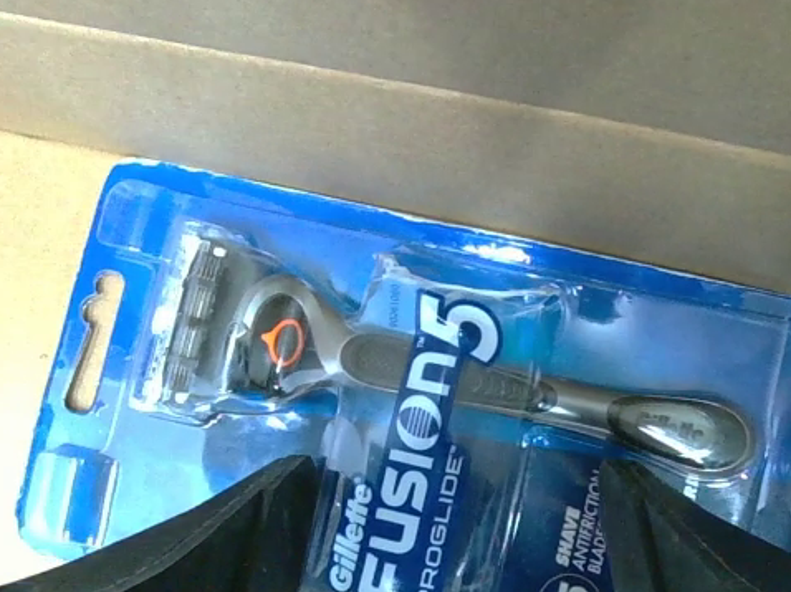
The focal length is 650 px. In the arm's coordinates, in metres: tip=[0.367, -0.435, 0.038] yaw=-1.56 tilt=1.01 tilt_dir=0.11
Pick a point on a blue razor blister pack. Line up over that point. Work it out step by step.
Blue razor blister pack: at (447, 437)
Spot straight below the gripper: (457, 477)
Error right in the picture ≈ -0.003 m
Error up in the picture ≈ 0.009 m
Picture right, in the arm's axes = (cos(yaw), sin(yaw)) = (cos(-1.56), sin(-1.56)) = (0.011, -1.000)
Picture up, in the arm's axes = (-sin(yaw), cos(yaw)) = (1.000, 0.011)
Move = error right * picture right + error up * picture up = -0.003 * (0.011, -1.000) + 0.009 * (1.000, 0.011) = (0.009, 0.003) m
New position = tip + move = (0.367, -0.435) + (0.009, 0.003) = (0.376, -0.432) m
Distance to move = sqrt(0.009^2 + 0.003^2) = 0.009 m
Lined up to begin with (within 0.02 m)? 0.009 < 0.02, so yes
